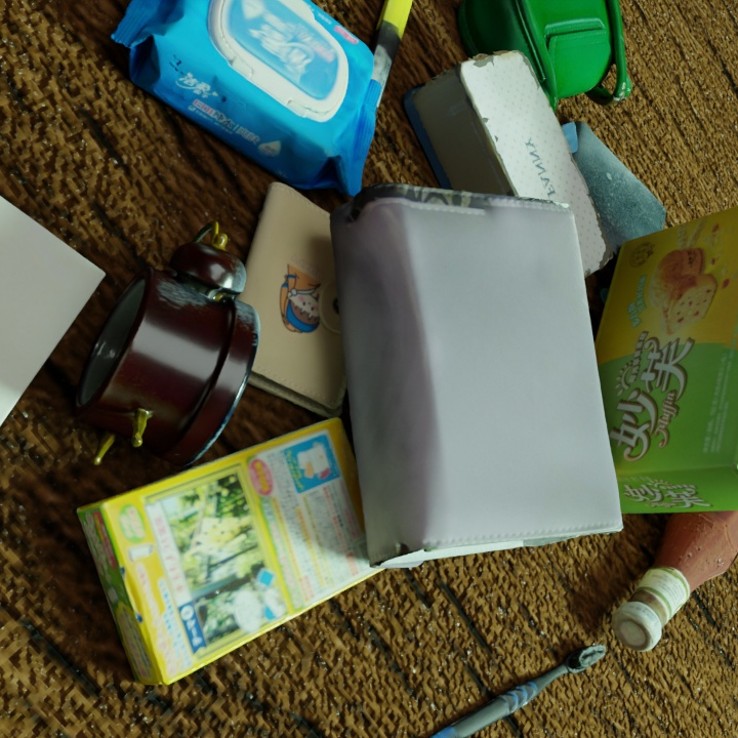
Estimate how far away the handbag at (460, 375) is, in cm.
52.6
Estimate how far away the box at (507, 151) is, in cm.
65.4
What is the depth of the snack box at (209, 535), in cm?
46.7
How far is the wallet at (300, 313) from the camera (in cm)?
53.0
